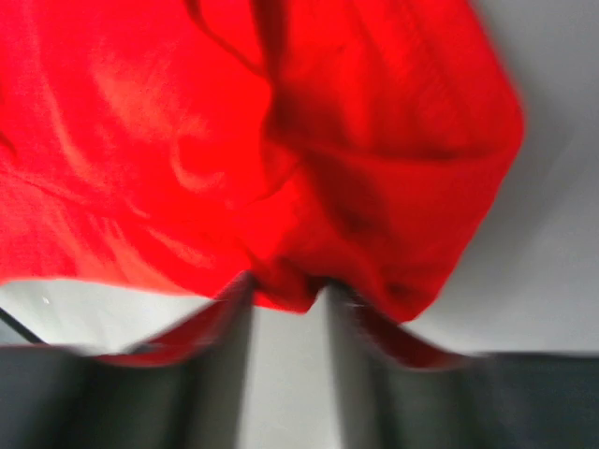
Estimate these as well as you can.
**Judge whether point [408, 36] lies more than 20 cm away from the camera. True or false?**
False.

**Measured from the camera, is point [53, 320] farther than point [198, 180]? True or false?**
True.

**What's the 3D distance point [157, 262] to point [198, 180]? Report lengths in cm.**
Around 7 cm.

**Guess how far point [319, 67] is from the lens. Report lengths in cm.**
Around 10 cm.

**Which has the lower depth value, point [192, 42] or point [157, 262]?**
Point [192, 42].

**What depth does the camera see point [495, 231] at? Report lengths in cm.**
Around 11 cm.

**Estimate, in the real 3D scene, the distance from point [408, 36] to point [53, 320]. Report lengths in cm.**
Around 44 cm.

